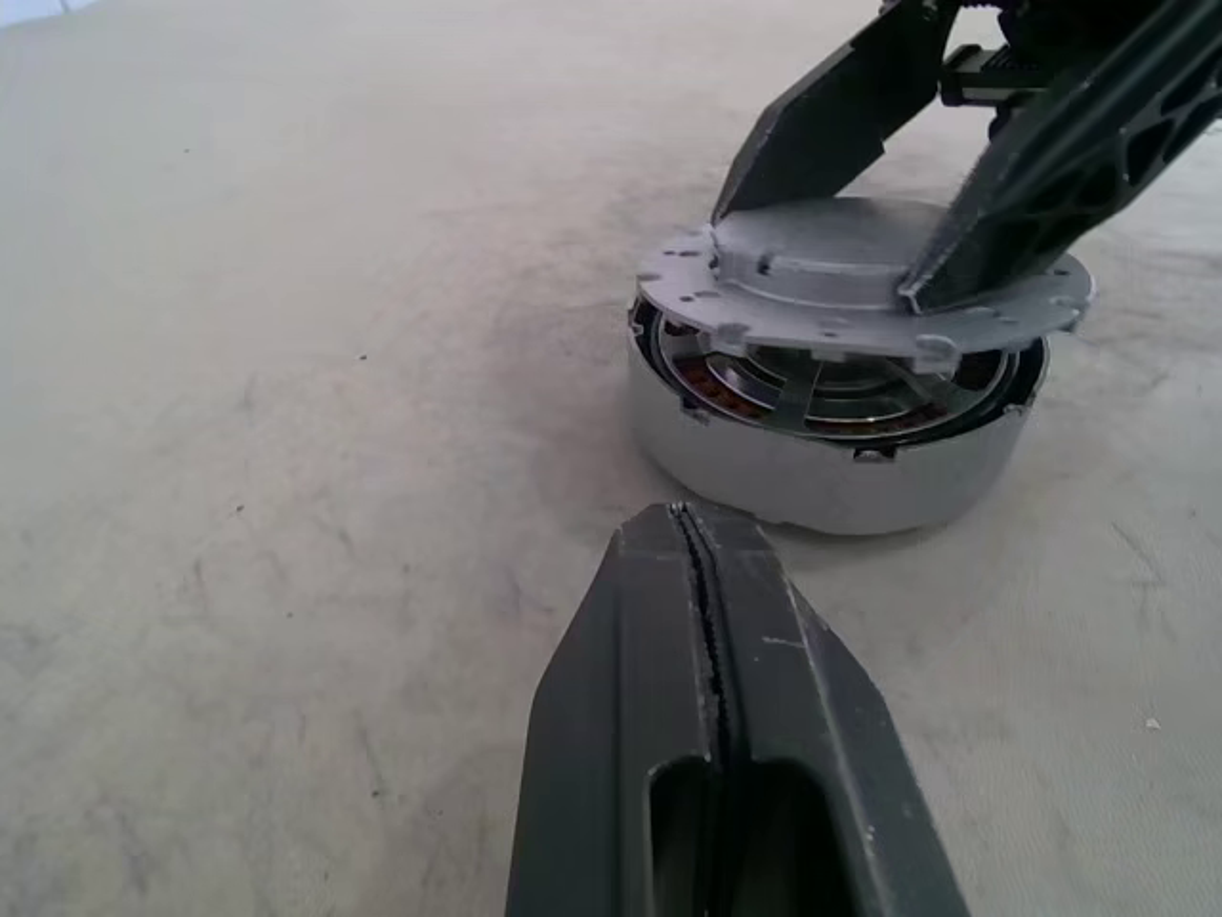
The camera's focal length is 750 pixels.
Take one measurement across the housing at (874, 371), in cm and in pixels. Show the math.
Real span ≈ 7.7 cm
Endpoints: (637, 282), (1023, 428)
Span in pixels = √((1023 − 637)² + (428 − 282)²) = 413 px
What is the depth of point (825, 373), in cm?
13.8
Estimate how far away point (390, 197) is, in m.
0.26
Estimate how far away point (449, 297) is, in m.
0.21
